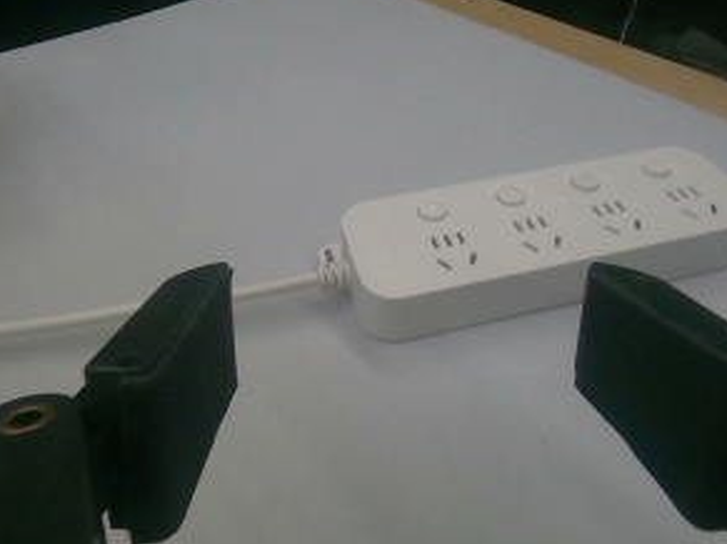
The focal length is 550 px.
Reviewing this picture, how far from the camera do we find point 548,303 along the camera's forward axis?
0.854 ft

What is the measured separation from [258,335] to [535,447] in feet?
0.427

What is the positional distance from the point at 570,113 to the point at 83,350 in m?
0.343

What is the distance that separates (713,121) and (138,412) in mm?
426

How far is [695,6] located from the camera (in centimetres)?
163.6

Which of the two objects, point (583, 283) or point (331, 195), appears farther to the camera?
point (331, 195)

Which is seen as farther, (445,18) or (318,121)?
(445,18)

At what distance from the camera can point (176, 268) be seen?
0.287 m

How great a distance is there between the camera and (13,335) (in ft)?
0.838

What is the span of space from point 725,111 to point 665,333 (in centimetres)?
43.3

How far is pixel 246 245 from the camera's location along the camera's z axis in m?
0.299

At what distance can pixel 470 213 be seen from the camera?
0.267m

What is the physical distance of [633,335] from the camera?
0.087 m

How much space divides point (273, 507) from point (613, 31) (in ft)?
6.520

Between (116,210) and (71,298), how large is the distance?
0.070 meters

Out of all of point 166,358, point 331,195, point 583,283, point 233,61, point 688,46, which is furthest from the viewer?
point 688,46

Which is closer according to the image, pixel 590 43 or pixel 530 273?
pixel 530 273

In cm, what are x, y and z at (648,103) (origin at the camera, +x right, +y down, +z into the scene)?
(20.5, -12.2, 39.4)

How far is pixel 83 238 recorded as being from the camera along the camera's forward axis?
304 millimetres

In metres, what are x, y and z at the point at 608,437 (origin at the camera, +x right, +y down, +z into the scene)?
(0.098, 0.066, 0.220)

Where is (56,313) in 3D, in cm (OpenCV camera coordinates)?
(-15.4, 2.1, 26.6)

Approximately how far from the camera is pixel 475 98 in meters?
0.404

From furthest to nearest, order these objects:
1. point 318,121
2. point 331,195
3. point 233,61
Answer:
1. point 233,61
2. point 318,121
3. point 331,195
